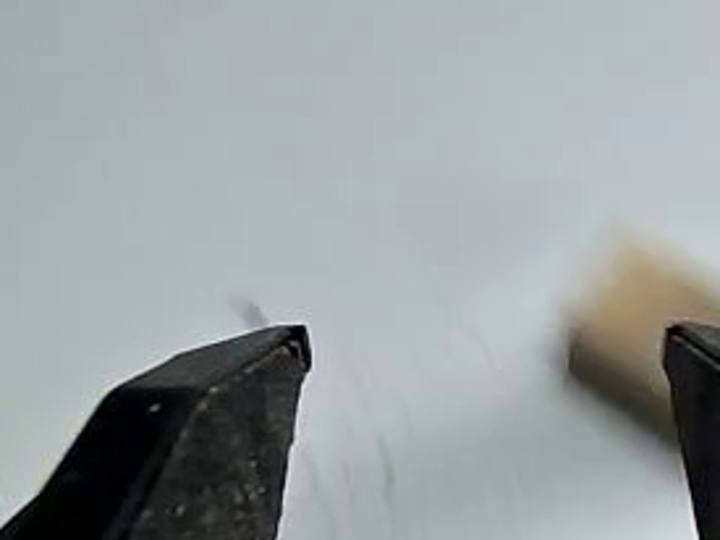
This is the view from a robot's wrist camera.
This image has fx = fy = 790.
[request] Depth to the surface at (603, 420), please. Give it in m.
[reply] 0.217 meters
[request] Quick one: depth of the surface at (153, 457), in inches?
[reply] 2.7 inches
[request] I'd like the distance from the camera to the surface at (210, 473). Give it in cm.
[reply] 7.5 centimeters
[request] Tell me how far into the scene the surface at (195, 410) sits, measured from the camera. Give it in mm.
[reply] 74 millimeters
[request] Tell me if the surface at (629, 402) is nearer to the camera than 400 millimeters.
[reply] yes
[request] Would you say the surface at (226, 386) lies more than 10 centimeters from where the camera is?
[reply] no
